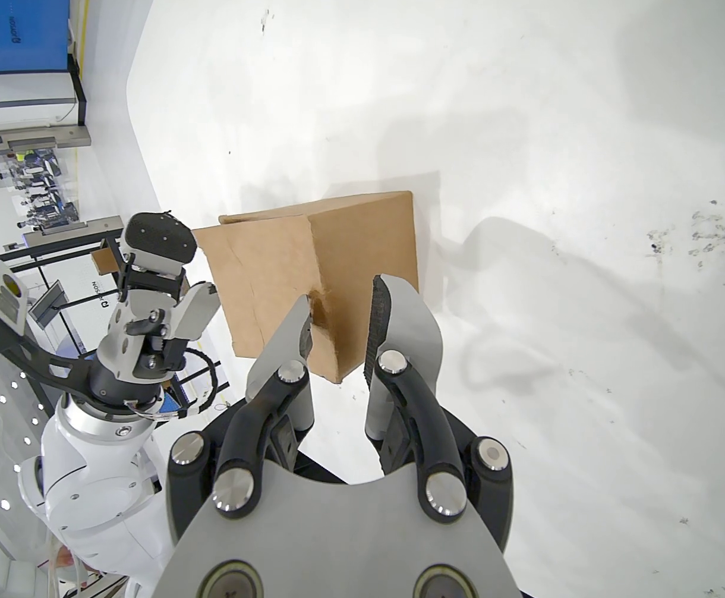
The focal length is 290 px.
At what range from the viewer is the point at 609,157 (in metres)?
0.10

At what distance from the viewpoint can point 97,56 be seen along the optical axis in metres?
2.26

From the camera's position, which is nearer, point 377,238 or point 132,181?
point 377,238

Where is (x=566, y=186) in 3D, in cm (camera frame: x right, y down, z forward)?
(8.4, -4.6, 11.5)

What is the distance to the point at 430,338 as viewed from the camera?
3.87 inches

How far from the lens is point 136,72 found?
13.65 inches

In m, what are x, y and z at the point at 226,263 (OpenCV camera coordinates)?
(-0.076, -0.019, 0.151)

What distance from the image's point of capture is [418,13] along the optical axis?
123 mm

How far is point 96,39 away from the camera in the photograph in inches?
84.89

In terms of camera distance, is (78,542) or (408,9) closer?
(408,9)

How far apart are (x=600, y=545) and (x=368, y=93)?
0.30 metres

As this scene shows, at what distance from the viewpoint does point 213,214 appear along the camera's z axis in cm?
33.7

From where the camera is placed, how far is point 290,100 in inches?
7.63

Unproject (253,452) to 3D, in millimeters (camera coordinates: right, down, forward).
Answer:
(-25, 34, 62)

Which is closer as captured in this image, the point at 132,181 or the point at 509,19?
the point at 509,19

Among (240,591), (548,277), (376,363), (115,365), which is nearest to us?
(240,591)

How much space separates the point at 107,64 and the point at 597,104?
3.65 m

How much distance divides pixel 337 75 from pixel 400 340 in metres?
0.16

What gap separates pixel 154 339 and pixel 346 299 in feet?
0.53

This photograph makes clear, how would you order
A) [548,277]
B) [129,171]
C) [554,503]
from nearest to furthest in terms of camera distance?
[548,277] → [554,503] → [129,171]

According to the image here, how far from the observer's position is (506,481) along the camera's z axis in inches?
2.57

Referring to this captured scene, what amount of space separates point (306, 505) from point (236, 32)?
301 millimetres

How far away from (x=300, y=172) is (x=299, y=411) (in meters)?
0.19
